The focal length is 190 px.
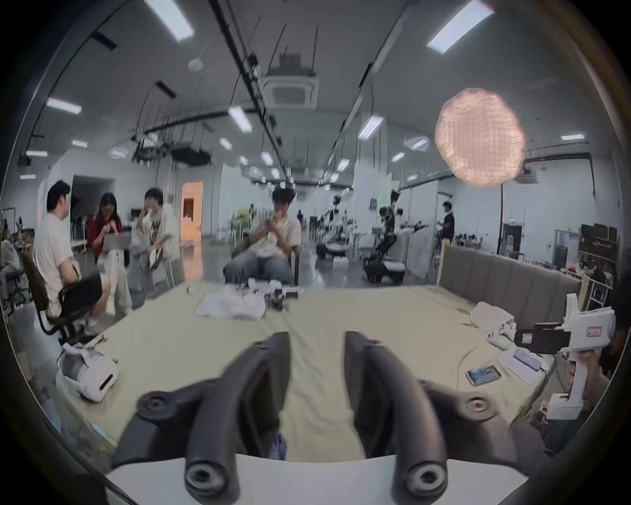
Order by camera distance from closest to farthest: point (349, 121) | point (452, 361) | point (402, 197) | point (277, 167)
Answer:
point (452, 361)
point (402, 197)
point (349, 121)
point (277, 167)

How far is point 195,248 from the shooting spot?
4.985 m

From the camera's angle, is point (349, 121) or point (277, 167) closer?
point (349, 121)

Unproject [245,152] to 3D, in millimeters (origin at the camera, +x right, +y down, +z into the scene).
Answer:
(-2931, -4204, 6748)

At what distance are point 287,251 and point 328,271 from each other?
1.946 metres

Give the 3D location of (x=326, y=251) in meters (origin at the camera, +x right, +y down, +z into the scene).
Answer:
(0.252, -0.038, 4.435)

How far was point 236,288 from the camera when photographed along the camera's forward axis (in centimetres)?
101.3

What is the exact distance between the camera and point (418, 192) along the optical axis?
3241mm

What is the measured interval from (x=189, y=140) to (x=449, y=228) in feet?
29.494

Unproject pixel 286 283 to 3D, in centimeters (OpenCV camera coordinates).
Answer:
(-21.2, 22.5, 133.2)

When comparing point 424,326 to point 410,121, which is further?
point 410,121

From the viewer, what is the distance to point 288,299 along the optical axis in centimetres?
104.3

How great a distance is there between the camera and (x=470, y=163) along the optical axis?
1109 millimetres

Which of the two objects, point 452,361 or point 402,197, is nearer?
point 452,361

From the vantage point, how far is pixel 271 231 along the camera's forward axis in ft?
5.453

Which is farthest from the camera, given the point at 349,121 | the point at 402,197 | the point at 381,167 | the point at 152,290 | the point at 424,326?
the point at 381,167

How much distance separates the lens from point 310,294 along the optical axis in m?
1.141

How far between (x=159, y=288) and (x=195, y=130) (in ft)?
22.182

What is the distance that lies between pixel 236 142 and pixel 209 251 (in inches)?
195.09

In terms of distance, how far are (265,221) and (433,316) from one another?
4.760 ft

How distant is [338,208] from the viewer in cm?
443.3

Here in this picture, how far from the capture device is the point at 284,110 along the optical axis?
565.3 centimetres

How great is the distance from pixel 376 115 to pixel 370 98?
226.5cm
